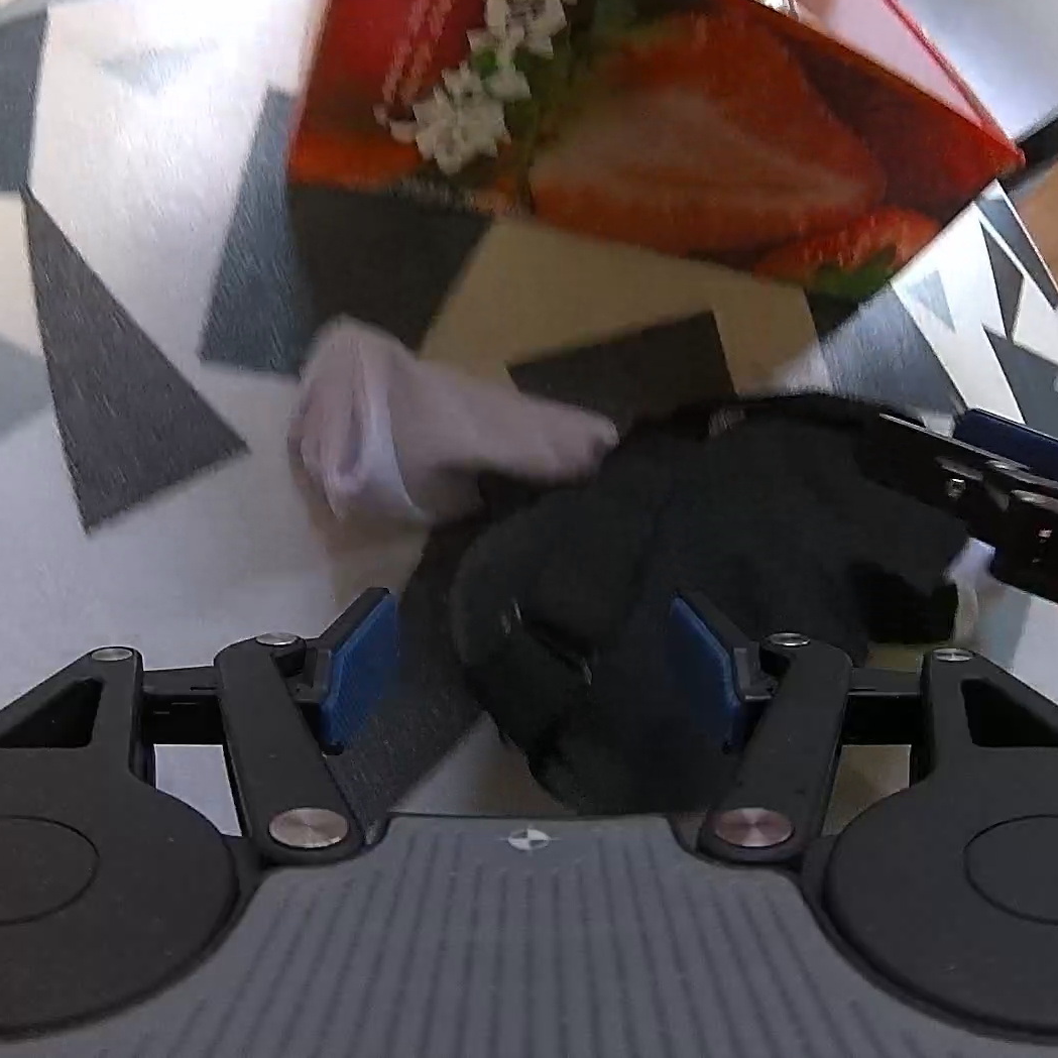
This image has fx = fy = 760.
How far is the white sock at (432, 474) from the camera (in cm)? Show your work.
Physical size ≈ 4.9 cm
Edges: (412, 527), (470, 376)
Size in pixels = sqrt((470 - 412)^2 + (527 - 376)^2) = 162 px
Distance = focal length * physical size / size in pixels = 760 * 4.9 / 162 = 23.0 cm
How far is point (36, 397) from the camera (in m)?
0.188
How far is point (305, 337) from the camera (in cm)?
23.6
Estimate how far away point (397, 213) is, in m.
0.281
